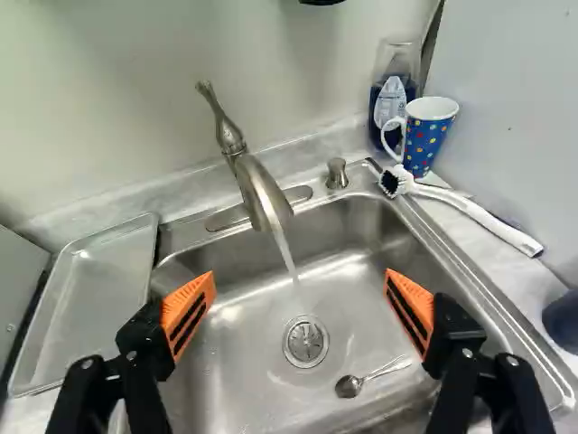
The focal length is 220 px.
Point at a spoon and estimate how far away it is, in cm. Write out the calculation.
Pixel: (350, 385)
Opposite edges: (336, 393), (404, 355)
Apparent span = √((404 − 336)² + (393 − 355)²) = 78 px
Real span ≈ 16.4 cm
Distance = focal length × real span ÷ apparent span = 220 × 16.4 ÷ 78 = 46.3 cm
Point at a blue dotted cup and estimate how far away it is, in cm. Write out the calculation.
Pixel: (427, 139)
Opposite edges: (392, 118), (442, 142)
Apparent span = √((442 − 392)² + (142 − 118)²) = 55 px
Real span ≈ 10.4 cm
Distance = focal length × real span ÷ apparent span = 220 × 10.4 ÷ 55 = 41.6 cm
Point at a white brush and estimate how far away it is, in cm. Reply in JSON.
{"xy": [474, 212], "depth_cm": 38.5}
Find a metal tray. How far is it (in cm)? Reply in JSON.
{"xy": [95, 297], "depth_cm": 41.1}
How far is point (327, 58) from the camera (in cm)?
41.4
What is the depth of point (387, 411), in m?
0.397
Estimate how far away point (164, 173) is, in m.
0.485
